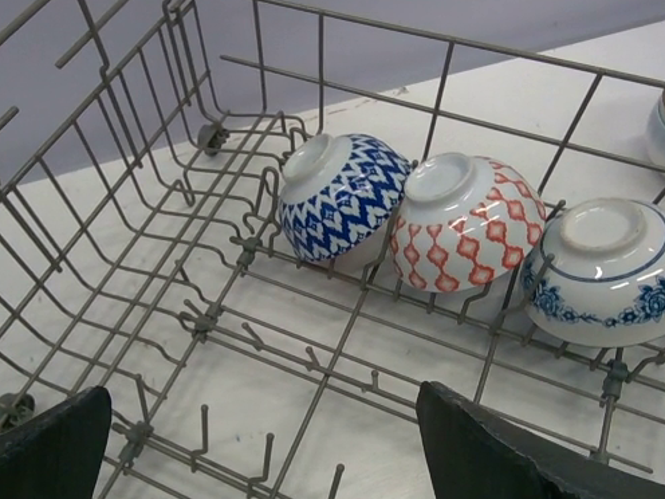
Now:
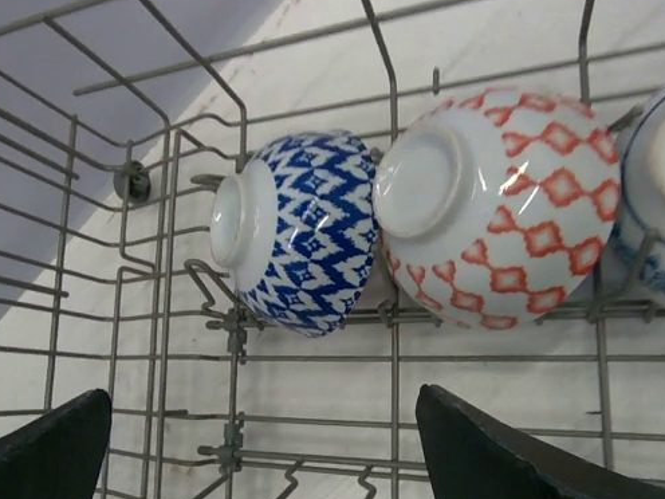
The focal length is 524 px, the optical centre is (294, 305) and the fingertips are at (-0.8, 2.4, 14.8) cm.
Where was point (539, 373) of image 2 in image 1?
[445, 359]
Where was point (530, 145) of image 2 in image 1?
[507, 182]
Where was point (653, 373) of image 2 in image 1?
[514, 380]
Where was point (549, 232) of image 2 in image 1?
[500, 228]
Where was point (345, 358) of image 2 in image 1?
[318, 299]
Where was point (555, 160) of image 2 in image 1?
[517, 195]
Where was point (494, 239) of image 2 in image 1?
[471, 218]
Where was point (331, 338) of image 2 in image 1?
[315, 284]
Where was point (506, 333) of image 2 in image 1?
[436, 320]
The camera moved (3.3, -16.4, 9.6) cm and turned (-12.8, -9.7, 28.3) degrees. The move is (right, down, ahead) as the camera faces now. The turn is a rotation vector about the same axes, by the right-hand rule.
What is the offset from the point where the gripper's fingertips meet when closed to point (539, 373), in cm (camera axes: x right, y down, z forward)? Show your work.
Same point in image 1: (445, 359)
Lens distortion: small
With the camera's turn undone = (445, 359) rotated by (12.8, 9.7, -28.3) degrees = (526, 137)
Parallax in y = 137 - 373 = -236 px
Pixels from centre = 137 - 305 = -168 px
Depth = (focal length * move down - pixels from centre * move ahead) / parallax = (524 * (-16.4) - (-168) * 9.6) / (-236) = (-8593.6 - (-1612.8)) / (-236) = -6980.8 / (-236) = 29.6 cm
Right of the camera: about 14.0 cm
Down from the camera: about 3.9 cm
Offset = (right, down, depth) - fingertips = (14.0, 3.9, 29.6) - (-0.8, 2.4, 14.8) = (14.8, 1.5, 14.8) cm
If I closed now, would that point be between the fingertips? no
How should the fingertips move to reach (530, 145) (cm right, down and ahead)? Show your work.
Same point in image 1: (507, 182)
Lens distortion: small
With the camera's turn undone = (507, 182) rotated by (12.8, 9.7, -28.3) degrees = (511, -94)
Parallax in y = -94 - 145 = -239 px
Pixels from centre = -94 - 305 = -399 px
Depth = (focal length * move down - pixels from centre * move ahead) / parallax = (524 * (-16.4) - (-399) * 9.6) / (-239) = (-8593.6 - (-3830.4)) / (-239) = -4763.2 / (-239) = 19.9 cm
Right of the camera = (x - centre x) * depth / focal length = (530 - 294) * 19.9 / 524 = 9.0 cm
Down from the camera = (y - centre y) * depth / focal length = (145 - 305) * 19.9 / 524 = -6.1 cm
Offset = (right, down, depth) - fingertips = (9.0, -6.1, 19.9) - (-0.8, 2.4, 14.8) = (9.8, -8.5, 5.1) cm
If I closed now, would that point be between the fingertips? no
